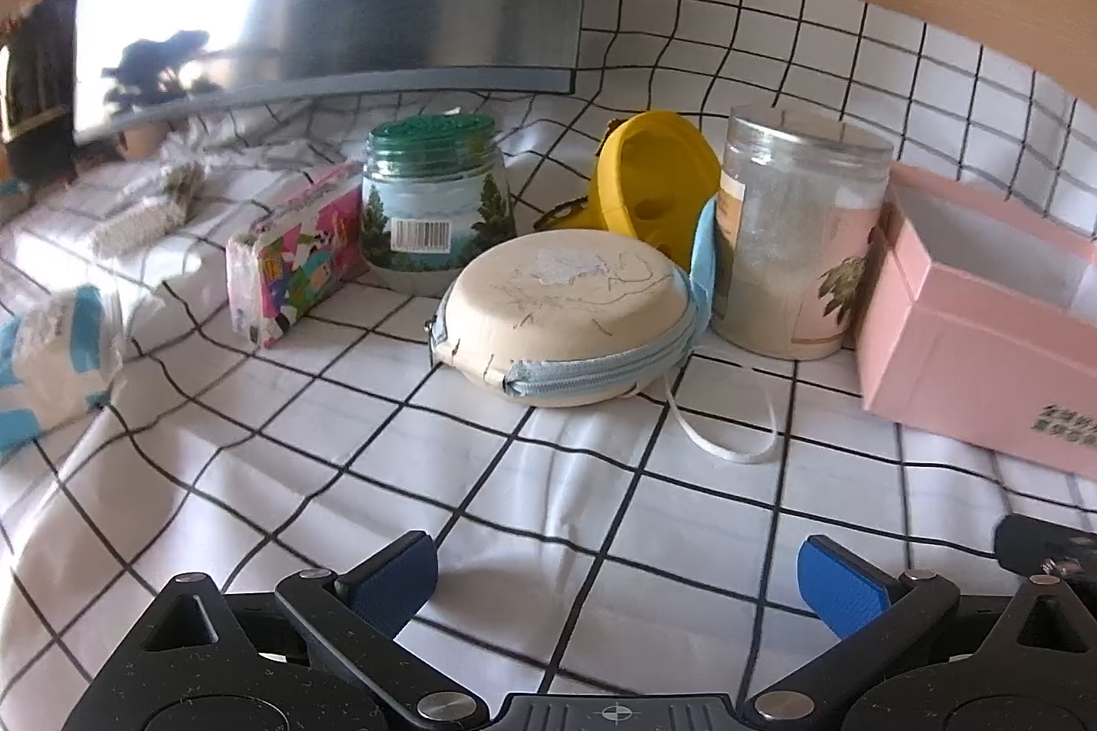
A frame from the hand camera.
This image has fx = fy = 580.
[request] Is pulling the cream zip pouch to the left in the photo a way to move it away from the tissue pack? Return JSON.
[reply] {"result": "no"}
[request] Approaching the blue face mask to sweep it apart from the green-lidded jar: come at it from the right or left, in camera terms? Return JSON.
[reply] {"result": "left"}
[request] Which object has less sideways clearance from the picture's right border, the green-lidded jar or the blue face mask? Return JSON.
[reply] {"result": "the blue face mask"}
[request] If we keep only the pixel columns to the right of the cream zip pouch's center, is the tissue pack's center kept? Return JSON.
[reply] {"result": "no"}
[request] If this image loads line by line from the top down, which of the cream zip pouch or the green-lidded jar appears on screen first? Return JSON.
[reply] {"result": "the green-lidded jar"}
